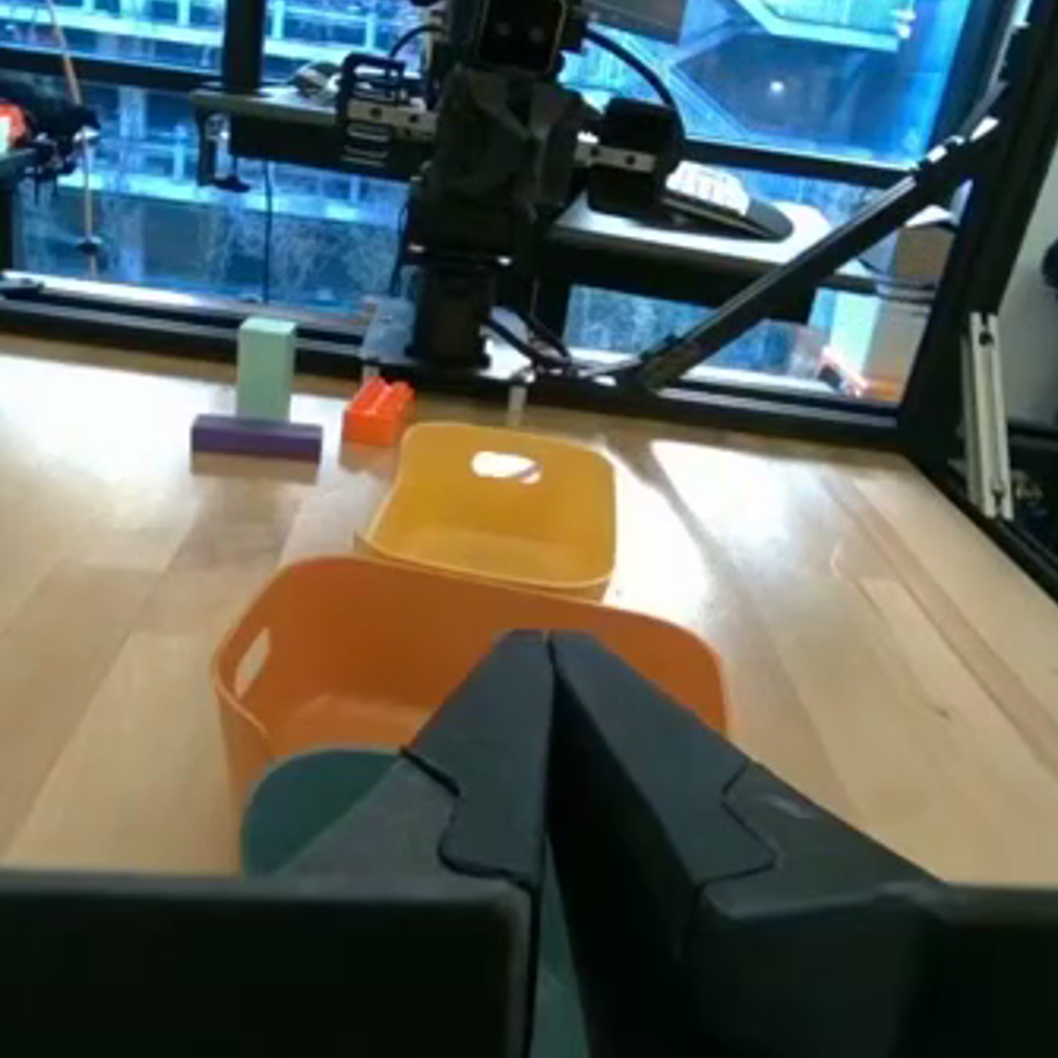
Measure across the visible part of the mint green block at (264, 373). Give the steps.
Actual size ≈ 6.0 cm
Opposite edges: (261, 417), (268, 319)
Size in the image = √((268 − 261)² + (417 − 319)²) = 98 px
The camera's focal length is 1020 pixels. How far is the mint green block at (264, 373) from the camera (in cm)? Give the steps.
Depth = focal length × actual size / size in the image = 1020 × 6.0 / 98 = 62.4 cm
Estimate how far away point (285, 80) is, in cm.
132.2
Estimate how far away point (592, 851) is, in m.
0.080
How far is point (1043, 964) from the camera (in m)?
0.035
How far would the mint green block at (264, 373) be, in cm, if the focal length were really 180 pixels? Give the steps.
Depth = focal length × actual size / size in the image = 180 × 6.0 / 98 = 11.0 cm
